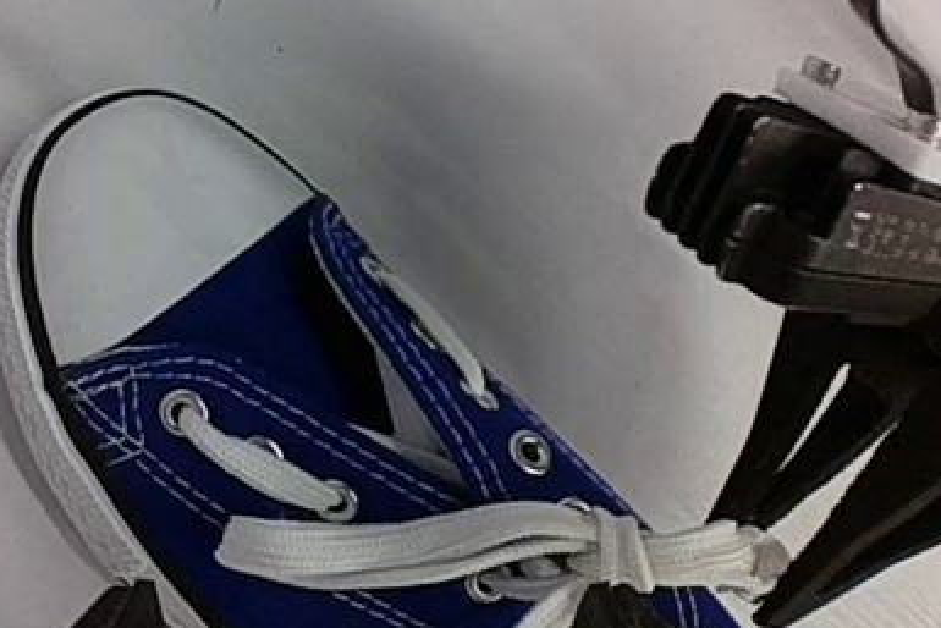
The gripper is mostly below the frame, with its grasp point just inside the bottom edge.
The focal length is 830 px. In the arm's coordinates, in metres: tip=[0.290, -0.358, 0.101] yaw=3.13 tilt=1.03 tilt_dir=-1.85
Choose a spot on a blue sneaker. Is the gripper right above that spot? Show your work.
Blue sneaker: at (267, 433)
Going straight down, the gripper lands at: (248, 623)
Error right in the image ≈ 0.000 m
Error up in the image ≈ 0.037 m
Image right, in the arm's axes = (cos(yaw), sin(yaw)) = (cos(3.13), sin(3.13)) = (-1.000, 0.012)
Image up, in the arm's axes = (-sin(yaw), cos(yaw)) = (-0.012, -1.000)
Move = error right * image right + error up * image up = 0.000 * (-1.000, 0.012) + 0.037 * (-0.012, -1.000) = (0.000, -0.037) m
Target = tip + move = (0.290, -0.358) + (0.000, -0.037) = (0.290, -0.395) m
Distance to move = sqrt(0.000^2 + (-0.037)^2) = 0.037 m
Lined up (within 0.02 m)? 0.037 >= 0.02, so no
